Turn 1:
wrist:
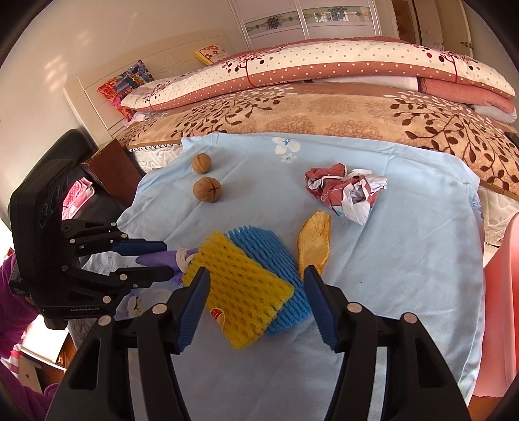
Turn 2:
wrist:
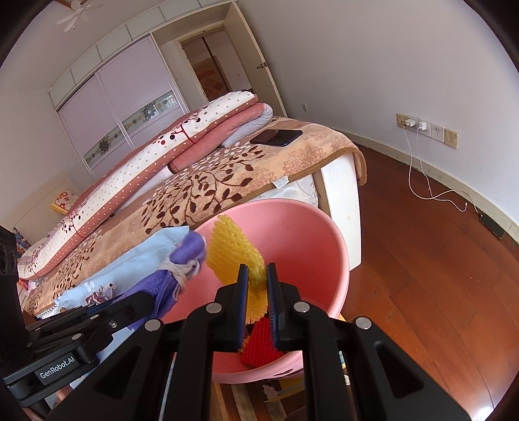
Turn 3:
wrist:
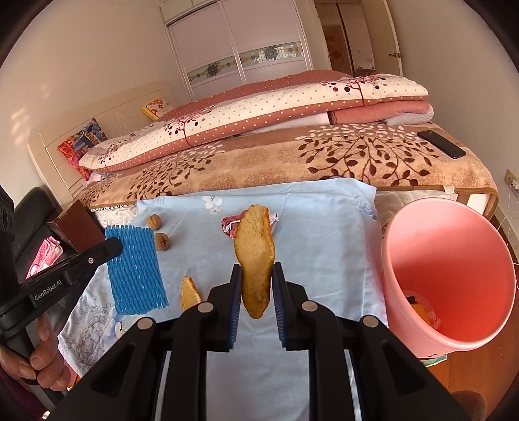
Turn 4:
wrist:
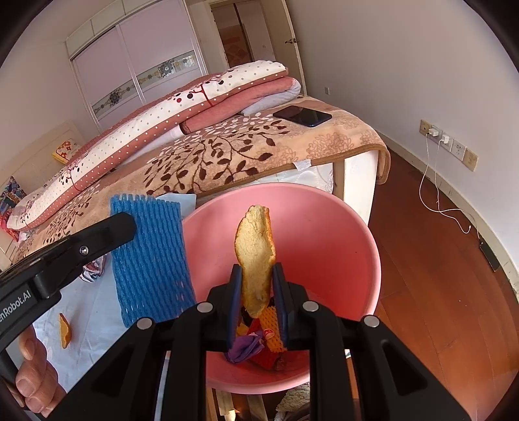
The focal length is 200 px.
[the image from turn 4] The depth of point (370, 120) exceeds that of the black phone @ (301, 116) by 83.0 centimeters.
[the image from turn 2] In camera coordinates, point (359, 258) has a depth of 65.3 centimeters.
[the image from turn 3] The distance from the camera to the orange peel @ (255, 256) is 12.6 centimeters.
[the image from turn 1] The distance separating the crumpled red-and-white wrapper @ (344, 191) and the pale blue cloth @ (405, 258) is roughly 8.4 centimeters.
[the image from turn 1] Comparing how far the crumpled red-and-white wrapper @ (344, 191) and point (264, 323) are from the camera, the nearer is point (264, 323).
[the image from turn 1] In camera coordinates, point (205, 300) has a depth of 10.2 centimeters.
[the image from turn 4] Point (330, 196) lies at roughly 19.9 centimeters from the camera.
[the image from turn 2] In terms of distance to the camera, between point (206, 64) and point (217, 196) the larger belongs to point (206, 64).
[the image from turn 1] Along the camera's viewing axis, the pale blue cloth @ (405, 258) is 13.9 centimeters out.
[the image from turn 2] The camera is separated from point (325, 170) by 42.3 centimeters.
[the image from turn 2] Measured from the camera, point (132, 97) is 181.8 centimeters away.
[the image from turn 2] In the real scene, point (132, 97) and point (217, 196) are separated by 255.1 centimeters, point to point.
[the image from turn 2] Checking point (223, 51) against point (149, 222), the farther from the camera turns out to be point (223, 51).
